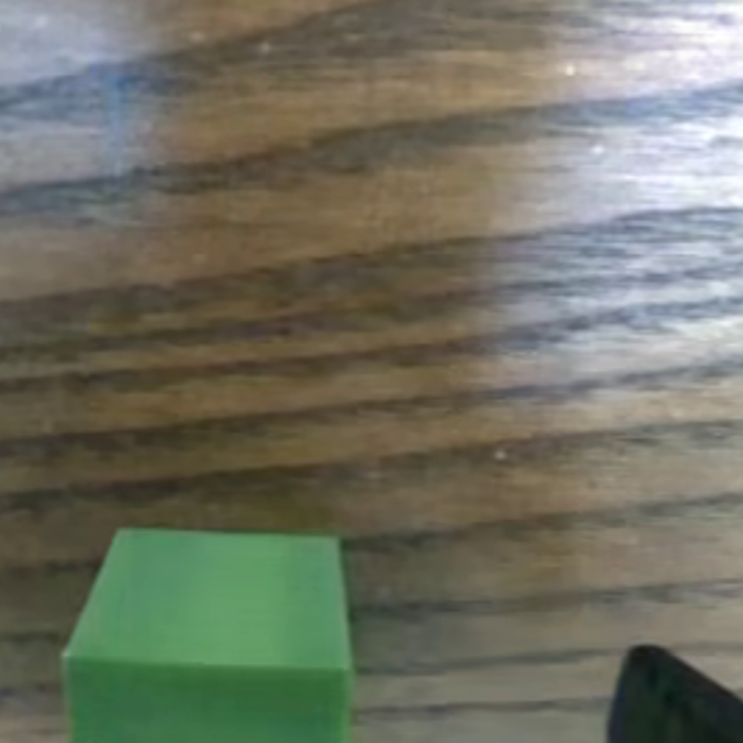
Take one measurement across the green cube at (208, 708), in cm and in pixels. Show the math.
True span ≈ 2.5 cm
Opposite edges: (66, 703), (348, 713)
Span in pixels = √((348 - 66)² + (713 - 703)²) = 282 px
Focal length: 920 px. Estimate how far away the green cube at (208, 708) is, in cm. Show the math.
Depth = focal length × true span / span in pixels = 920 × 2.5 / 282 = 8.2 cm
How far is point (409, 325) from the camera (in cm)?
9.8
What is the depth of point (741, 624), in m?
0.108
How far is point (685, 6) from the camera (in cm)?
8.8
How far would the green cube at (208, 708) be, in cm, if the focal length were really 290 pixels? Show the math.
Depth = focal length × true span / span in pixels = 290 × 2.5 / 282 = 2.6 cm
